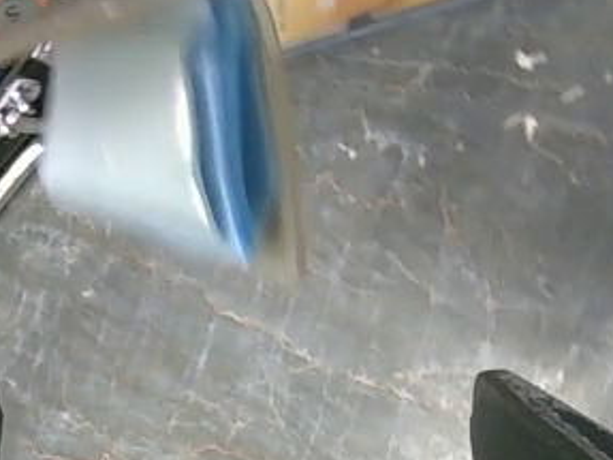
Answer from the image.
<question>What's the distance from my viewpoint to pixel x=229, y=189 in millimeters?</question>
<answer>148</answer>
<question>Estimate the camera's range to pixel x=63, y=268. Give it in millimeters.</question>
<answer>454</answer>
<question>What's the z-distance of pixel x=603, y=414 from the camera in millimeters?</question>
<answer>300</answer>
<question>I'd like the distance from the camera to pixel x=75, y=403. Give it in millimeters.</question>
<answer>429</answer>
